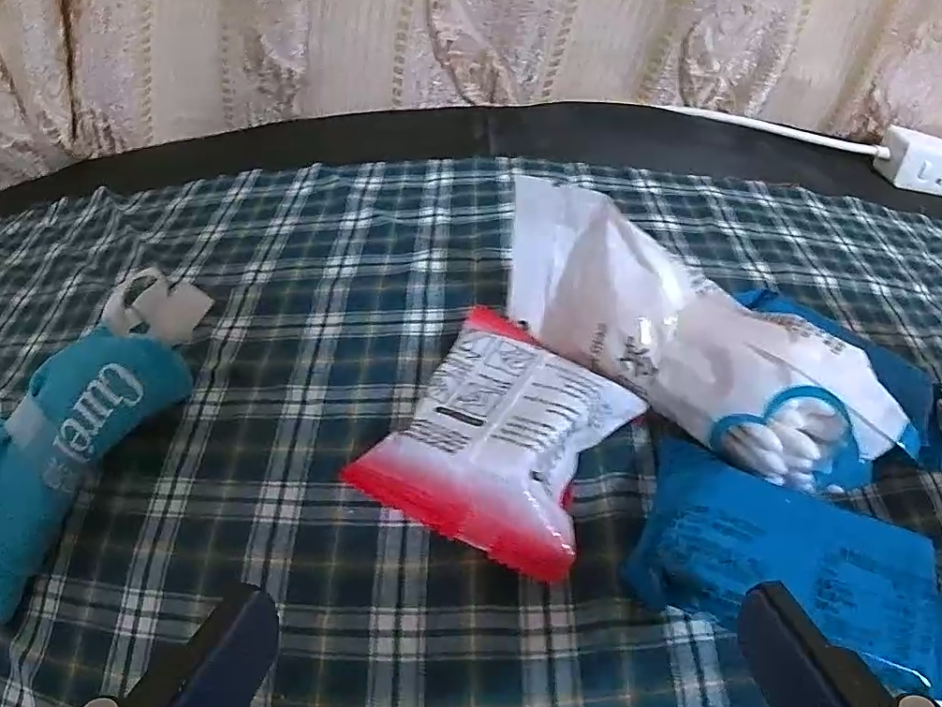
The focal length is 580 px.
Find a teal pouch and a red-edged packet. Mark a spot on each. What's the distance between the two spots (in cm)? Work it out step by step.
Teal pouch: at (48, 449), depth ≈ 12.5 cm
Red-edged packet: at (498, 449), depth ≈ 14.5 cm
Offset across the image ≈ 12.8 cm
Depth offset = 14.5 - 12.5 = 2.0 cm
Straight-line distance = √(offset across the image² + depth offset²) = √(12.8² + 2.0²) = 13.0 cm
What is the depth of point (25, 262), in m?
0.239
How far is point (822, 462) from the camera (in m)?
0.133
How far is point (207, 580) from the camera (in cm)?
14.1
